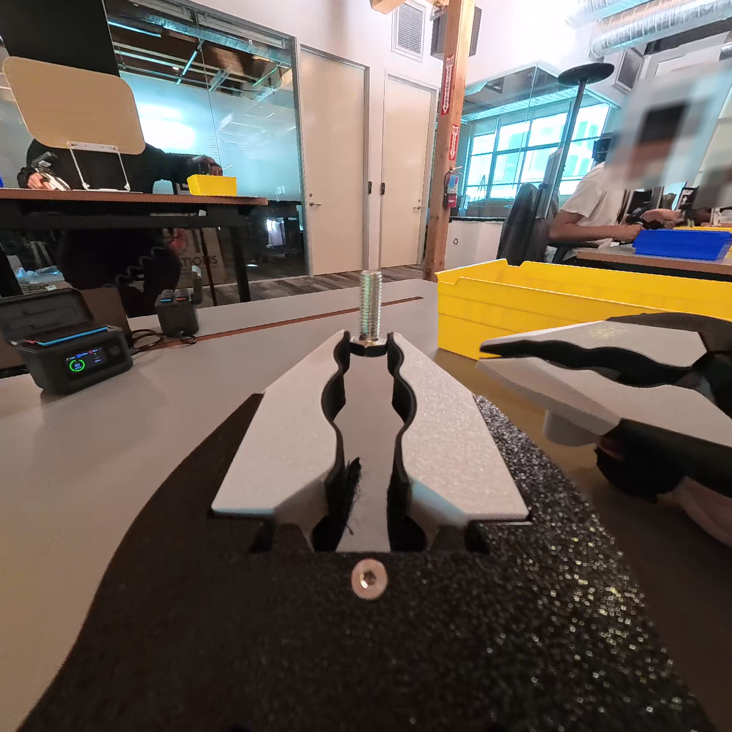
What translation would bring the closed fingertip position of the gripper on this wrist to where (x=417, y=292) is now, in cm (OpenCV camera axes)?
(12.4, -16.3, 58.8)

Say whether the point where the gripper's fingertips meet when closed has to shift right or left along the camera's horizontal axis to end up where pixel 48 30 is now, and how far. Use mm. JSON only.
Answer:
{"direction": "left", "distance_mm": 994}

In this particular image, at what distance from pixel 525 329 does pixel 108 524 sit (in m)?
0.386

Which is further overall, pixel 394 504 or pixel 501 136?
pixel 501 136

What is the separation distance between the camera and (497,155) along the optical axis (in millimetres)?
4956

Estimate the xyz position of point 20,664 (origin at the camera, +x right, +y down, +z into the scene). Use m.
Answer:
(-0.143, 0.123, 0.127)

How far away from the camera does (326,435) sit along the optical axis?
0.080 metres

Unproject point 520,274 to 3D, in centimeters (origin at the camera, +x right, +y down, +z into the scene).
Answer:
(25.5, -15.1, 50.7)

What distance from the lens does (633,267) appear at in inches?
56.85

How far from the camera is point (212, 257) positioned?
364.0cm

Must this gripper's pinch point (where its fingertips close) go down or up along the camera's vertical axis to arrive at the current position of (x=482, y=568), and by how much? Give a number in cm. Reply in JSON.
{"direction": "down", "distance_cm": 4.9}

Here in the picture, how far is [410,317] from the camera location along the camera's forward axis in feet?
1.848

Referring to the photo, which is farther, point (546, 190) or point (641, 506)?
point (546, 190)

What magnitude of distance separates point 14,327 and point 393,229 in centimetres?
508.1

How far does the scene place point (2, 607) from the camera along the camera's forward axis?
14.5cm

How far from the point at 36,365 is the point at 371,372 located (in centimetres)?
32.6

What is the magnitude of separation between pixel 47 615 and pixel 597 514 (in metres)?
0.300

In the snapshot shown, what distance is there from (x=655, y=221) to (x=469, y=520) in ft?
7.471

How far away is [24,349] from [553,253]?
227.4 centimetres

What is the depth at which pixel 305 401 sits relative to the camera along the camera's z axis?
0.302ft

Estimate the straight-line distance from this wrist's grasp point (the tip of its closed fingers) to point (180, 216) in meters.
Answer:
1.641

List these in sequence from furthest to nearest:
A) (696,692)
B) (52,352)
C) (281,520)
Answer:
(52,352) > (696,692) > (281,520)

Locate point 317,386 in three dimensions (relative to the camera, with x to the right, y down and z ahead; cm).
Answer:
(-1.6, 0.7, 9.8)

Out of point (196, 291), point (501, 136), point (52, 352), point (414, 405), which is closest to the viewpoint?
point (414, 405)

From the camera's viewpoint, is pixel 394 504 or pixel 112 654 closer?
pixel 112 654

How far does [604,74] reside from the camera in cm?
255.5

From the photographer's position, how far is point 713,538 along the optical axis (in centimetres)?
18.1
